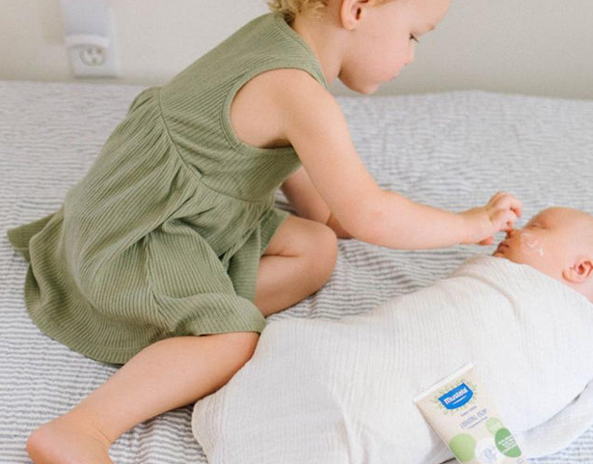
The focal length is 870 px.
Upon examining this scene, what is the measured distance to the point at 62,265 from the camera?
1140mm

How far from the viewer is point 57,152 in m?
1.41

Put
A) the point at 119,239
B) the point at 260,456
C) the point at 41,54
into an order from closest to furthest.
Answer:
the point at 260,456 → the point at 119,239 → the point at 41,54

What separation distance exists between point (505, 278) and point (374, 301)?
0.20 metres

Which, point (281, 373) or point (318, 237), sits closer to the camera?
point (281, 373)

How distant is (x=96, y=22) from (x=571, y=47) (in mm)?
884

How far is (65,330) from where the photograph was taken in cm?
109

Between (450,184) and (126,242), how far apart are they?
54cm

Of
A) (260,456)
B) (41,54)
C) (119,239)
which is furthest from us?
(41,54)

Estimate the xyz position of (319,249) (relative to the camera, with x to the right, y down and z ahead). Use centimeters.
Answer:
(3, 2, 118)

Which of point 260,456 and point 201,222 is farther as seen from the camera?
point 201,222

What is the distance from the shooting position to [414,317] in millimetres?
962

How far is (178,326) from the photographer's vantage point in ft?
3.32

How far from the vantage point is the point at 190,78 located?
42.8 inches

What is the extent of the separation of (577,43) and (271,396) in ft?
3.32

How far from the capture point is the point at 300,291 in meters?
1.17

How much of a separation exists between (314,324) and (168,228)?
0.22 meters

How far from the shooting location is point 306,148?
1.02m

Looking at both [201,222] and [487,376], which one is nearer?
[487,376]

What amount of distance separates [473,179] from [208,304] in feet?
1.74

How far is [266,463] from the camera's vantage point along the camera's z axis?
872mm

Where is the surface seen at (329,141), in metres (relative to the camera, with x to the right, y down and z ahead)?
(0.04, -0.11, 1.01)

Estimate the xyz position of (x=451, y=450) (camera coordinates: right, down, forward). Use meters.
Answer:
(0.16, 0.22, 0.89)
